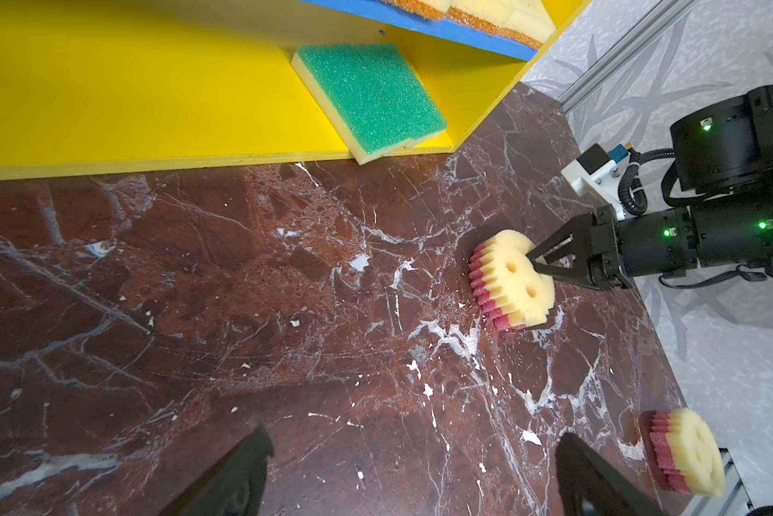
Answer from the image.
Q1. Which side border of the image, left or right, has more space between it and the round jagged sponge @ [515, 295]?
A1. Left.

Q2. Working right-to-left across the frame, which of the green sponge @ [368, 90] and the round jagged sponge @ [515, 295] gets handled last, the green sponge @ [368, 90] or the round jagged sponge @ [515, 295]?
A2. The green sponge.

